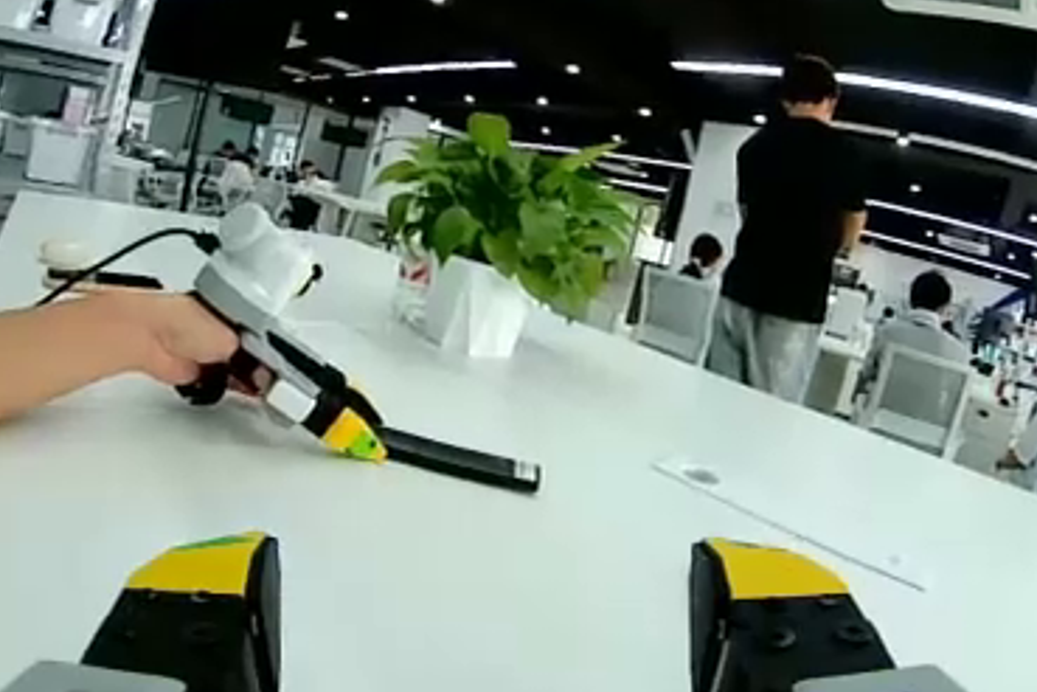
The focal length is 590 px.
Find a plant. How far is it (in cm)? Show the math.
Position in the image: (481, 198)
Opposite edges: (412, 158), (628, 247)
Size in pixels = √((628 - 412)² + (247 - 158)²) = 234 px
True size ≈ 33.1 cm
Distance from the camera = focal length × true size / size in pixels = 590 × 33.1 / 234 = 83.5 cm
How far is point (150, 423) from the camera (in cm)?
37.1
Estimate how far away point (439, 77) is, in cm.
531.8
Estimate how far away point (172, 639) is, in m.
0.066
